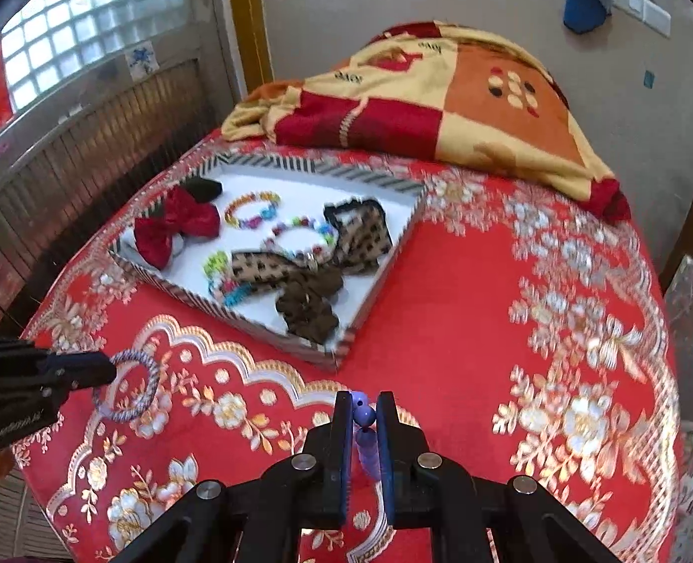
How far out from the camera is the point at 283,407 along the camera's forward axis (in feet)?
0.676

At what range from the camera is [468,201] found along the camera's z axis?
1.182 feet

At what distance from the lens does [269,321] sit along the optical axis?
25.4 cm

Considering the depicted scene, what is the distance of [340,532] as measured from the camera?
146 mm

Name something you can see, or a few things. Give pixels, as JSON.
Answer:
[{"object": "purple bead bracelet", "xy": [363, 418]}]

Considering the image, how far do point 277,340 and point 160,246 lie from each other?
187 mm

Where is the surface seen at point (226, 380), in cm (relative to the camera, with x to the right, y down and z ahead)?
(-9.6, 7.6, 22.2)

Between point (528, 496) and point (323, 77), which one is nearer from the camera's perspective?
point (528, 496)

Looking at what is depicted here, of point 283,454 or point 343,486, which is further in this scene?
point 283,454

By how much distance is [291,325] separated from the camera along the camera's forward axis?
0.229 m

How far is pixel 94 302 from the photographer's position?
29.6 cm

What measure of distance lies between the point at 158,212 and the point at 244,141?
0.287 meters

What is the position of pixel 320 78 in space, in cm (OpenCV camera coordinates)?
(-5.1, -39.0, 49.3)

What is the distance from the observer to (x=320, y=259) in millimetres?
269

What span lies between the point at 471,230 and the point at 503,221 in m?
0.053

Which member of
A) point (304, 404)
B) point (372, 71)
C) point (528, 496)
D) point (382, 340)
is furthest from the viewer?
point (372, 71)

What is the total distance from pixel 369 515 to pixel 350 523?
13mm

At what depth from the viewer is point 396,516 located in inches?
2.16
